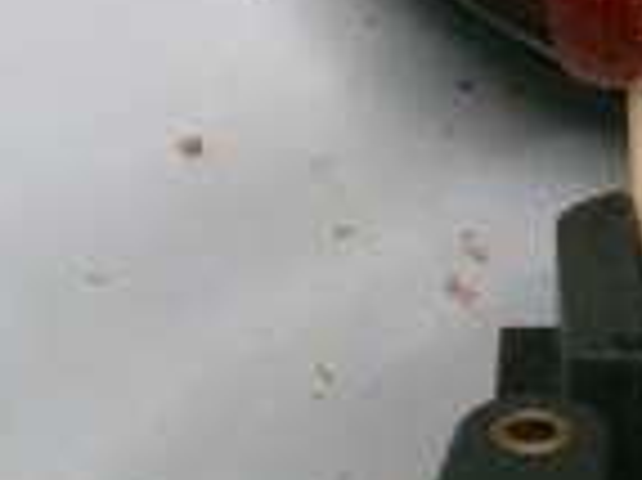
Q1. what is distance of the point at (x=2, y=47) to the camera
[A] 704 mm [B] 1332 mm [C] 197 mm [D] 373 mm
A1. [C] 197 mm

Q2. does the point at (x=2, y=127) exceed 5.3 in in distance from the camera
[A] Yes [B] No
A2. [A] Yes

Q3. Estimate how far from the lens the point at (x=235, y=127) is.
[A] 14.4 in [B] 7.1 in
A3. [B] 7.1 in

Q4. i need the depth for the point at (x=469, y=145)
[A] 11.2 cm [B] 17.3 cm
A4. [B] 17.3 cm

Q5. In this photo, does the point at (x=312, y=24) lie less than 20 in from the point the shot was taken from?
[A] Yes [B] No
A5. [A] Yes

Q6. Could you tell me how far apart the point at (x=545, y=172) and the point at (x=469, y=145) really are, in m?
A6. 0.015 m

